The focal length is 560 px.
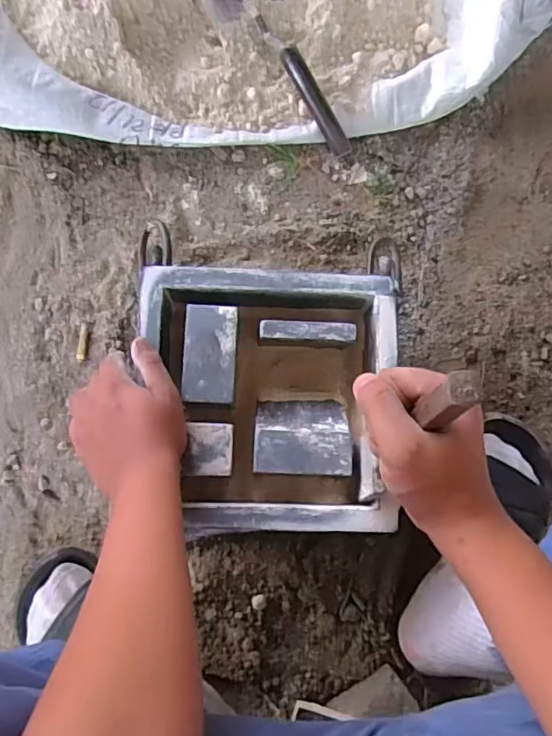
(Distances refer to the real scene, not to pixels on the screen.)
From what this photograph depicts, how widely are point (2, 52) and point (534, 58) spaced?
652 millimetres

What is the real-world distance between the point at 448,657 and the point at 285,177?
0.554 meters

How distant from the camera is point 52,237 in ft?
2.180

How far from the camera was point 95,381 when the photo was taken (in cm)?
51.3

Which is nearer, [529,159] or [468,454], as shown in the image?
[468,454]

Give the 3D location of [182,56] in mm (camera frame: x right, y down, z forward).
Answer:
(-116, -386, 698)

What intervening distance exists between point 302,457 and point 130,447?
0.151m

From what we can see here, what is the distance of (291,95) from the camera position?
691mm

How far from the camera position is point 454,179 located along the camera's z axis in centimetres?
71.4

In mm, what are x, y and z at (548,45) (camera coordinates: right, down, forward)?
(357, -422, 737)

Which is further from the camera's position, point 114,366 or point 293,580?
point 293,580

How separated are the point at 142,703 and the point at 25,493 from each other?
1.370 ft

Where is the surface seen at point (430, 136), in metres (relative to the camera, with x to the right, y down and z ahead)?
(0.199, -0.298, 0.724)

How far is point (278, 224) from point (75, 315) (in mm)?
262

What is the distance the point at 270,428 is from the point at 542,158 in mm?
524

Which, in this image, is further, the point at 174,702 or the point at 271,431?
the point at 271,431

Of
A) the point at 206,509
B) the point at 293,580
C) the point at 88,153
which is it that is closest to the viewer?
the point at 206,509

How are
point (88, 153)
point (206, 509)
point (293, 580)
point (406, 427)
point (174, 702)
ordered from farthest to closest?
point (88, 153) > point (293, 580) > point (206, 509) > point (406, 427) > point (174, 702)

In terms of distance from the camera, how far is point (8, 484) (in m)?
0.623

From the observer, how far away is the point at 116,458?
456 millimetres

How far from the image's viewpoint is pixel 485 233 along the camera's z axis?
71.2 centimetres

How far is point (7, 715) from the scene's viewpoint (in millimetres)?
266

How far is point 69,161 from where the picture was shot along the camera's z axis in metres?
0.668
